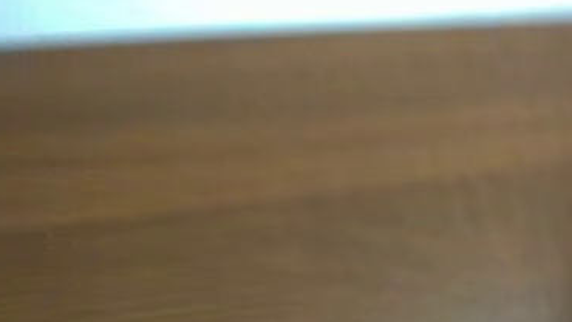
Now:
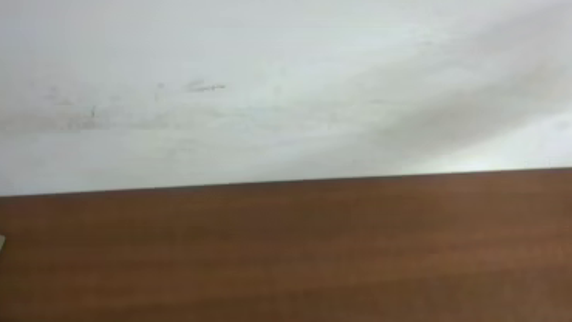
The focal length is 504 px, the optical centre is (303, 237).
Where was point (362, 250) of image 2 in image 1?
[377, 127]
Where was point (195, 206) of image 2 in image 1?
[125, 60]
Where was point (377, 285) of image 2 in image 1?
[397, 180]
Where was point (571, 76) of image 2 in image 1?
out of view
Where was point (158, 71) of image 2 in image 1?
out of view
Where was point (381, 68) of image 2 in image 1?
out of view
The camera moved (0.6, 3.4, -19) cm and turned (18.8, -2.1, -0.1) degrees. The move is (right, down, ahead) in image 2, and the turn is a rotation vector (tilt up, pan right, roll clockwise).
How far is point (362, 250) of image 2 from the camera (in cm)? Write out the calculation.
In image 1: (377, 127)
Lens distortion: small
Corrected for the turn = (377, 127) rotated by (-18.8, 2.1, 0.1) degrees = (395, 294)
Disparity in y = 294 - 250 = 44 px
Pixels from centre = 294 - 237 = 57 px
Depth = (focal length · move down - pixels from centre · move ahead) / disparity = (504 · 3.4 - 57 · (-19)) / 44 = (1713.6 - (-1083)) / 44 = 2796.6 / 44 = 63.6 cm
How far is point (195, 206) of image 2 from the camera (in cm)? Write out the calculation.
In image 1: (125, 60)
Lens distortion: small
Corrected for the turn = (125, 60) rotated by (-18.8, 2.1, 0.1) degrees = (155, 233)
Disparity in x = 155 - 195 = -40 px
Pixels from centre = 155 - 303 = -148 px
Depth = (focal length · move right - pixels from centre · move ahead) / disparity = (504 · 0.6 - (-148) · (-19)) / (-40) = (302.4 - 2812) / (-40) = -2509.6 / (-40) = 62.7 cm
